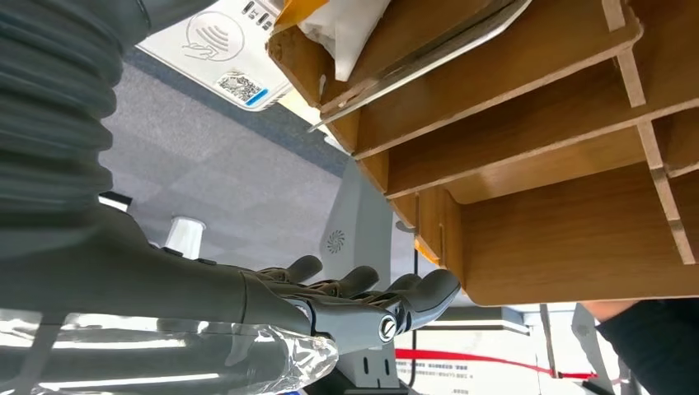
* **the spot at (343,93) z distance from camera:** 15 cm
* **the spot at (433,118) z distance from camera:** 14 cm
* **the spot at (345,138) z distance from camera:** 16 cm
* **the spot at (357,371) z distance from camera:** 109 cm
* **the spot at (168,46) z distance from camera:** 20 cm
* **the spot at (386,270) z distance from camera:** 135 cm
